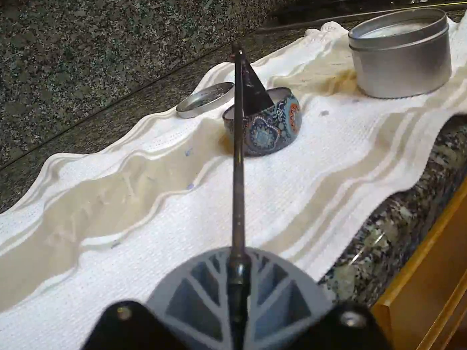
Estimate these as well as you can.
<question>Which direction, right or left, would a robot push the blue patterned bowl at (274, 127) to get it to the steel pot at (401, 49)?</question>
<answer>Right.</answer>
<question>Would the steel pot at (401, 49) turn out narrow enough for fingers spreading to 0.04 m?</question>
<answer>No.</answer>
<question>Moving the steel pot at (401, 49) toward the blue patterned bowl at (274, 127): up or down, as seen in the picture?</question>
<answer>Down.</answer>
